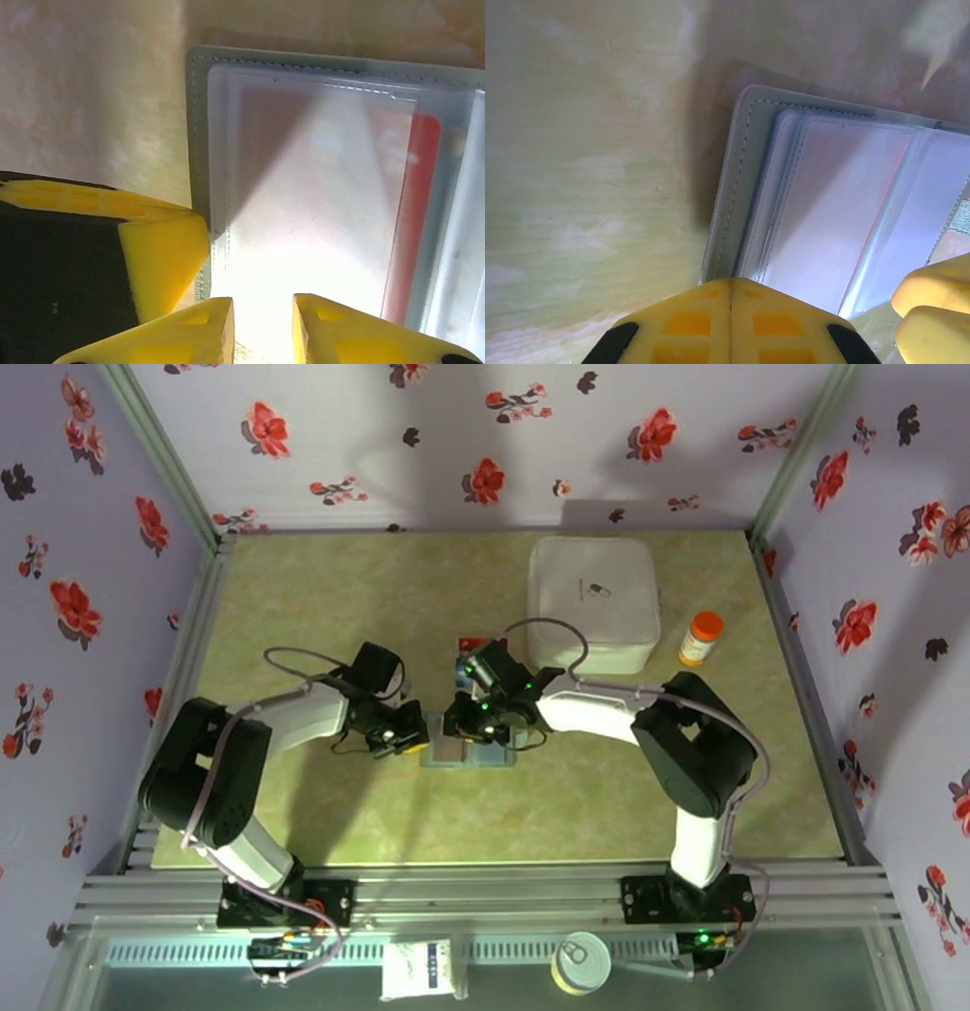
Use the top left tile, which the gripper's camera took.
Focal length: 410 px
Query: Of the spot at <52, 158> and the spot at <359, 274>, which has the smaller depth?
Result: spot at <359, 274>
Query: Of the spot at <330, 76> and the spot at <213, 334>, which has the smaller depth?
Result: spot at <213, 334>
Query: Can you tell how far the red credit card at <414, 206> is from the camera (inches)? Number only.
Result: 3.8
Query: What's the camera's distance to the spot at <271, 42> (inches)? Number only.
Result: 4.6
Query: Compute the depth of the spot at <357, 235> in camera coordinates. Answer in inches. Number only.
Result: 4.3
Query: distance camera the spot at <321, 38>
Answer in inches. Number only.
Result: 4.2
